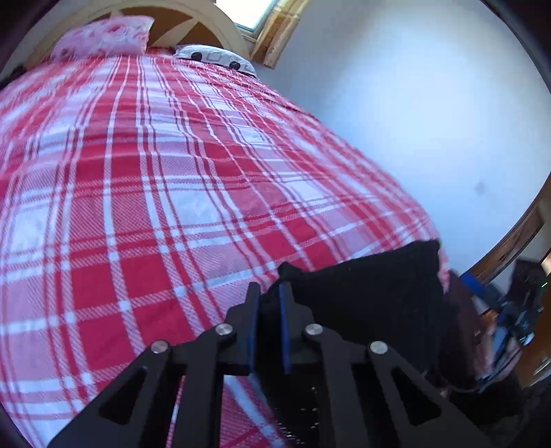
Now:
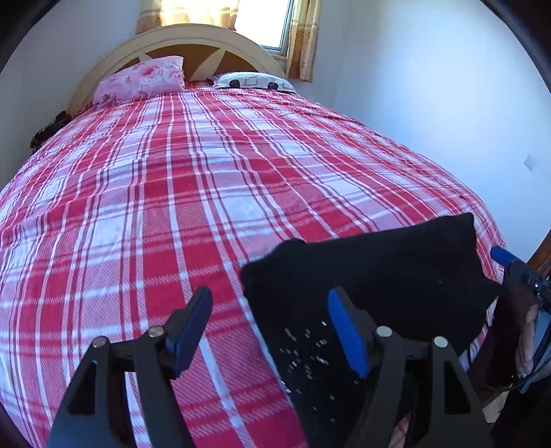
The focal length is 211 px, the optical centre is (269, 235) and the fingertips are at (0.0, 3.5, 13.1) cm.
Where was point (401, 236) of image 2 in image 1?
[376, 263]
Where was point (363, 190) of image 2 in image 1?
[326, 197]
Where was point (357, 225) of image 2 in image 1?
[323, 240]
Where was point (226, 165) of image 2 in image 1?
[177, 147]
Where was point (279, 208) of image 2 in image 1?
[237, 210]
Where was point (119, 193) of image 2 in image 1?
[46, 173]
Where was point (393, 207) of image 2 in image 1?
[356, 221]
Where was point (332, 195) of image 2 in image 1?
[295, 199]
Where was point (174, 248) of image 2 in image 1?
[109, 262]
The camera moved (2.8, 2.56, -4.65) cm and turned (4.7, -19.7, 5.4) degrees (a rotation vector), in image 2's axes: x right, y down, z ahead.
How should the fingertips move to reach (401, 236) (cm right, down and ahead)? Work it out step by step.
Same point in image 1: (376, 263)
Lens distortion: large, but it mostly cancels out here
Corrected for the turn = (376, 263) rotated by (-4.7, 19.7, -5.4) degrees = (499, 275)
Disparity in x = 499 - 401 = 98 px
Pixels from centre = 499 - 269 = 230 px
Depth = (focal length × move right - pixels from centre × move ahead) / disparity = (211 × 2.8 - 230 × (-4.65)) / 98 = (590.8 - (-1069.5)) / 98 = 1660.3 / 98 = 16.9 cm
Right of the camera ≈ 12.3 cm
Down from the camera ≈ 0.1 cm
Offset = (right, down, depth) - fingertips = (12.3, 0.1, 16.9) - (0.0, 3.5, 13.1) = (12.3, -3.4, 3.8) cm
If I closed now, would that point be between the fingertips? no
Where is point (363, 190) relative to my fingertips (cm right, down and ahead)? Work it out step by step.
Same point in image 1: (326, 197)
Lens distortion: too large to triangulate
Depth ≈ 30.5 cm
Right of the camera ≈ 14.8 cm
Down from the camera ≈ -7.0 cm
Offset = (right, down, depth) - fingertips = (14.8, -7.0, 30.5) - (0.0, 3.5, 13.1) = (14.8, -10.5, 17.4) cm
If I closed now, would that point be between the fingertips? no
